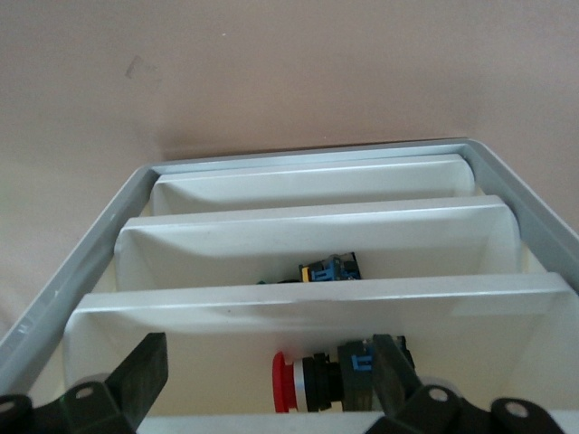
Relative to the camera, the point at (167, 175) sits at a depth of 29cm.
Checking the point at (398, 14) against the point at (301, 373), the farther from the camera turns out to be the point at (398, 14).
Depth-wise, of the point at (565, 194) and the red-capped button seen at (317, 385), the nearer is the red-capped button seen at (317, 385).
The point at (371, 173) is at a depth of 28cm.
The range from the camera to the point at (50, 42) is 26cm.
In this image, the depth of the point at (489, 158) is roughly 25cm.
